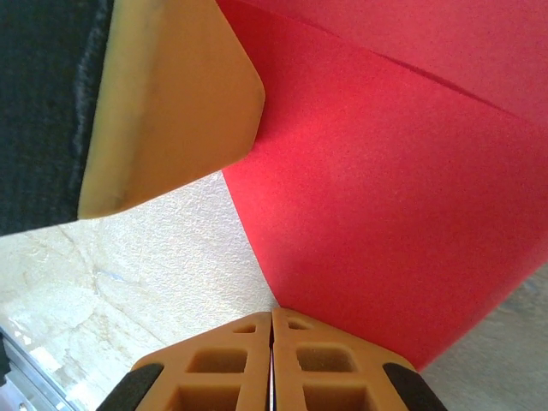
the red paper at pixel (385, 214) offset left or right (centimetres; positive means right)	2.2
